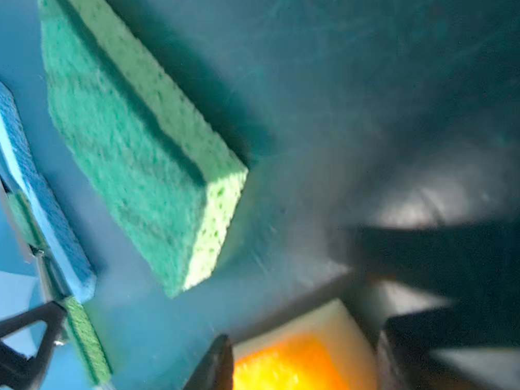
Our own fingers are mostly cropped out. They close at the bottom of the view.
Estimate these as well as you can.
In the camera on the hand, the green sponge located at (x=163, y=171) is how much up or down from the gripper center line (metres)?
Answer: 0.036 metres up.
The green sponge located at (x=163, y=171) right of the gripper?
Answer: No.
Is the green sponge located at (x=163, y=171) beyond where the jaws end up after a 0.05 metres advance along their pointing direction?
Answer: No.
